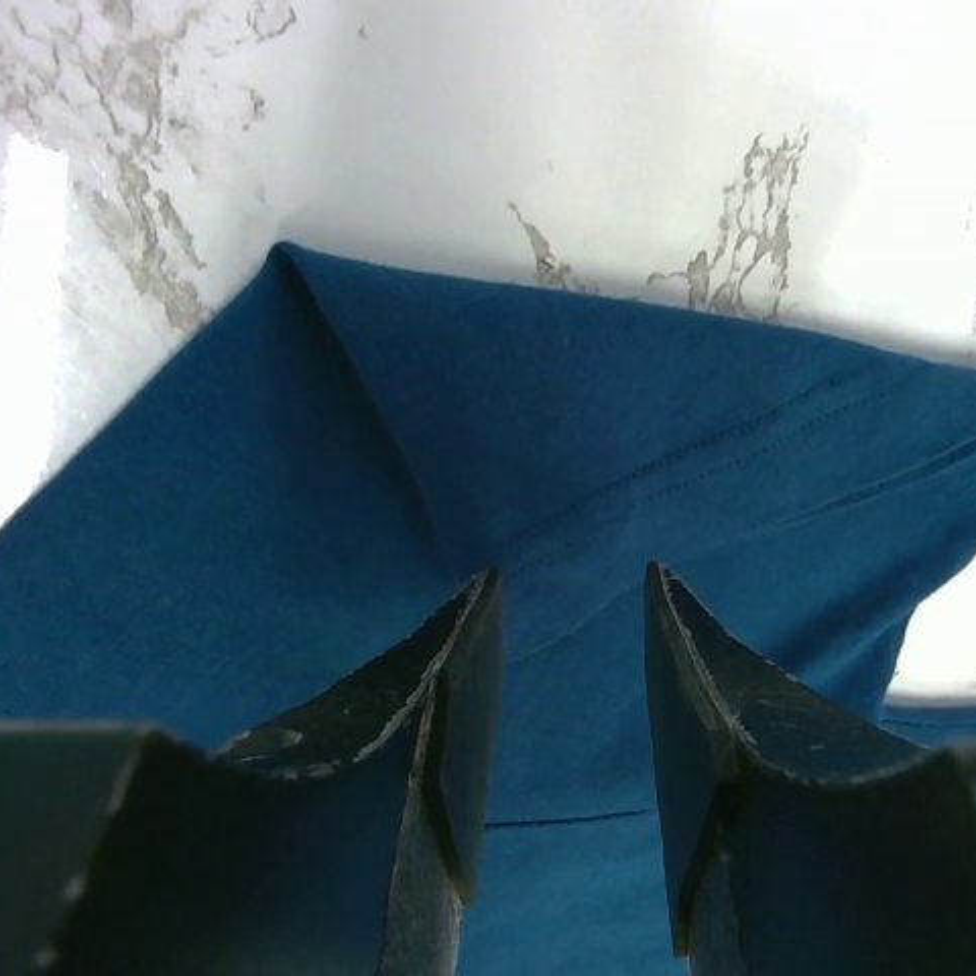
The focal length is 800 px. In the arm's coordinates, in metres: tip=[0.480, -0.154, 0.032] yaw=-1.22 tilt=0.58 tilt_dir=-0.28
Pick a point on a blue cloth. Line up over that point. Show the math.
Blue cloth: at (375, 436)
Spot straight below the gripper: (546, 559)
Error right in the image ~ -0.030 m
Error up in the image ~ 0.030 m
Image right, in the arm's axes = (cos(yaw), sin(yaw)) = (cos(-1.22), sin(-1.22)) = (0.344, -0.939)
Image up, in the arm's axes = (-sin(yaw), cos(yaw)) = (0.939, 0.344)
Move = error right * image right + error up * image up = -0.030 * (0.344, -0.939) + 0.030 * (0.939, 0.344) = (0.018, 0.038) m
New position = tip + move = (0.480, -0.154) + (0.018, 0.038) = (0.498, -0.116) m
Length of the move = sqrt(0.018**2 + 0.038**2) = 0.042 m
Already lined up (within 0.02 m)? 0.042 >= 0.02, so no
